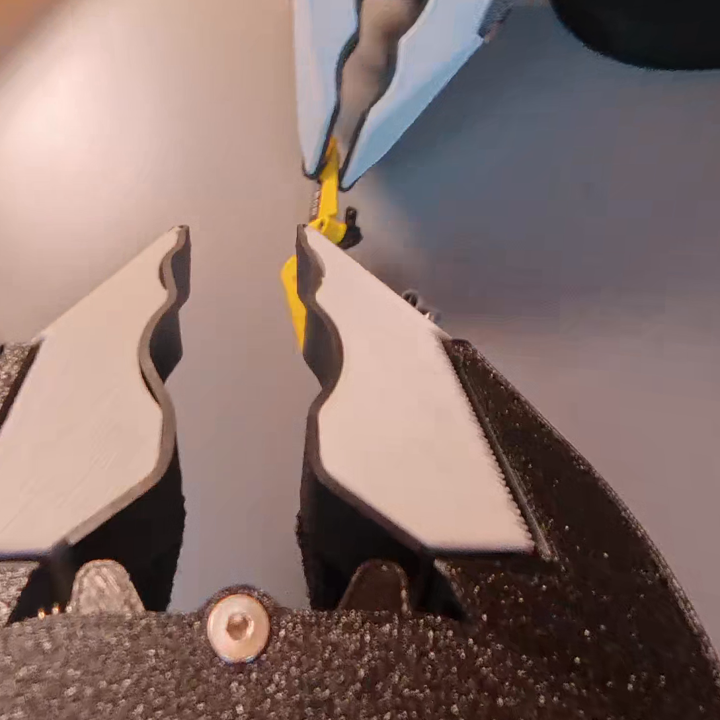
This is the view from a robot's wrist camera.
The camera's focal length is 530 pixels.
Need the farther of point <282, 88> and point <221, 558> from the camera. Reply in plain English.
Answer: Point <282, 88> is more distant.
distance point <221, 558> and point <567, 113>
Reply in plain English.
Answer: My estimate is 245 mm.
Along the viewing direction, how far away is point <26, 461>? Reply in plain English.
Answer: I'd estimate 68 mm.
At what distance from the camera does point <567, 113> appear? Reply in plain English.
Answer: Roughly 262 mm.
